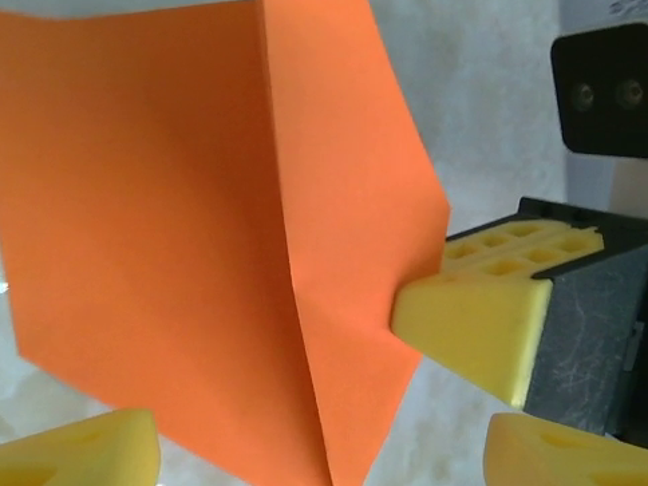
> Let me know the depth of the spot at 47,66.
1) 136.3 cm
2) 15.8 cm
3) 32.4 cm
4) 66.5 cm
2)
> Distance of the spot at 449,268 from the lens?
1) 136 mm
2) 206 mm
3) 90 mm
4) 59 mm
1)
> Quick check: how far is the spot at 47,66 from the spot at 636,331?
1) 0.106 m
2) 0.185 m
2)
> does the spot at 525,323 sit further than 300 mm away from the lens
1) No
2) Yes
1)
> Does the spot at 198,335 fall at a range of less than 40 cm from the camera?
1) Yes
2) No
1)
